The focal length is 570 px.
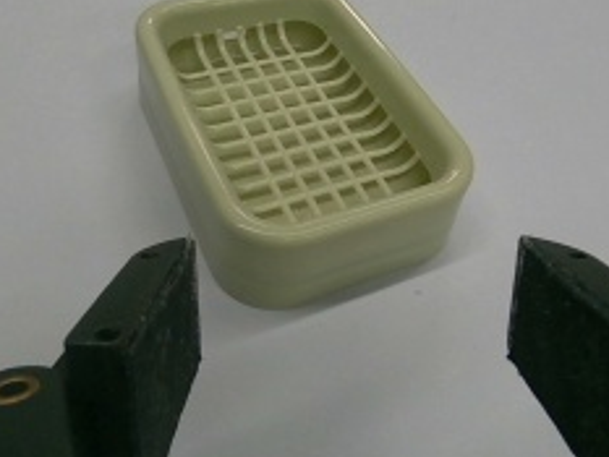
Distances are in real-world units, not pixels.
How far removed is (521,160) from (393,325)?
98 mm

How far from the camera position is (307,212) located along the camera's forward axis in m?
0.184

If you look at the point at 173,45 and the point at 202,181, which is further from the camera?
the point at 173,45

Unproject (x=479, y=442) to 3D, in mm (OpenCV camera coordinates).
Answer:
(48, 59, 155)

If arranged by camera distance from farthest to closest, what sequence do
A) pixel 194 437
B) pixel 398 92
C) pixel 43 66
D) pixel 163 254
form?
pixel 43 66 → pixel 398 92 → pixel 194 437 → pixel 163 254

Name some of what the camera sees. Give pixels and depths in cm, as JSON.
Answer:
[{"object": "soap dish", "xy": [296, 134], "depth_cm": 20.1}]

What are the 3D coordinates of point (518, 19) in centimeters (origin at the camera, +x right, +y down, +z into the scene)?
(10.9, -10.7, 29.4)

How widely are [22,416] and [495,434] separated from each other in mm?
132

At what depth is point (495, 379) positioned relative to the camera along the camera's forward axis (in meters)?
0.167

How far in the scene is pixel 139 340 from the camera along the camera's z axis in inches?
2.84

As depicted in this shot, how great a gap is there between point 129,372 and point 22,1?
9.82 inches

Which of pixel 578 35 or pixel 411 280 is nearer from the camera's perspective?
pixel 411 280

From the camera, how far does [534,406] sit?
0.164 meters

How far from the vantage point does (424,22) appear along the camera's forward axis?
283 millimetres

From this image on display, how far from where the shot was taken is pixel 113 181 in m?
0.199

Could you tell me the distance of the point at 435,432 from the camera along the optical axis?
6.13 inches

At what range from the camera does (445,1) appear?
0.296 m

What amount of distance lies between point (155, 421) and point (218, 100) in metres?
0.156
